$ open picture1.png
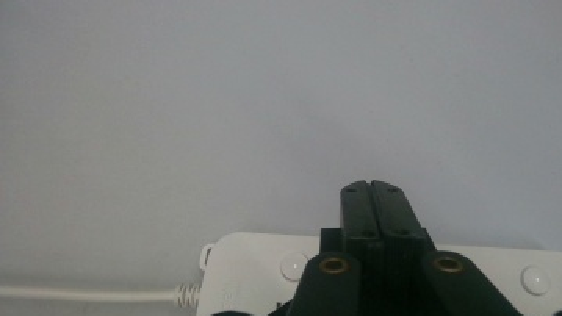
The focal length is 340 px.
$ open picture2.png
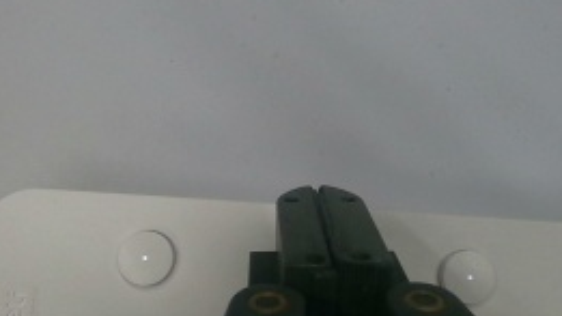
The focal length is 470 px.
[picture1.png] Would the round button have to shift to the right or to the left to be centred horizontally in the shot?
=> left
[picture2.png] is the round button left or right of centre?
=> left
